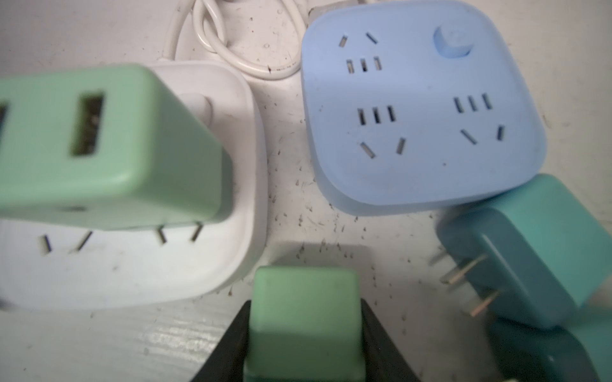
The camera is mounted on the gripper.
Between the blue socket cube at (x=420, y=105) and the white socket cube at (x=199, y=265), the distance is 10.6 cm.
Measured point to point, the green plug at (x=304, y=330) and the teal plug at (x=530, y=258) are 8.5 cm apart.
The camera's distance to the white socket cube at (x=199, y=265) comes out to 7.6 cm.
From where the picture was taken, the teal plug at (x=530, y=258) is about 7.8 cm away.
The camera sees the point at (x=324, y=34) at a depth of 10.3 cm.
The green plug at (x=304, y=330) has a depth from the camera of 7.2 cm.
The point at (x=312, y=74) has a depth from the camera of 9.7 cm.
